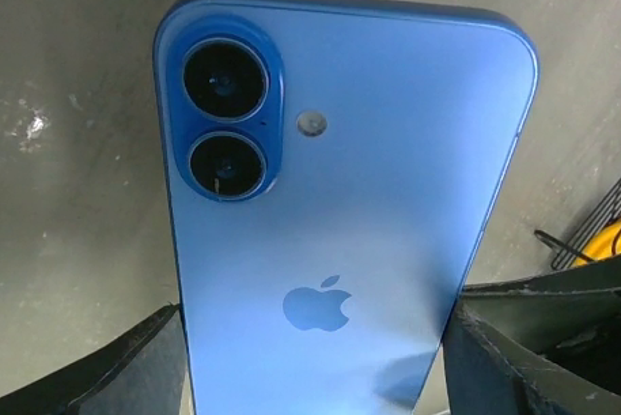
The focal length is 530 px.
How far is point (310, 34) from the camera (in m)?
0.090
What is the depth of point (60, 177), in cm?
13.7
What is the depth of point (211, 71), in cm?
9.2
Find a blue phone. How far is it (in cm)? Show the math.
Location: (339, 222)
Edges: (170, 212), (482, 232)
Size in the image = √((482 − 170)² + (232 − 212)²) = 313 px
Real size ≈ 6.9 cm
Distance = focal length × real size ÷ size in the image = 530 × 6.9 ÷ 313 = 11.7 cm
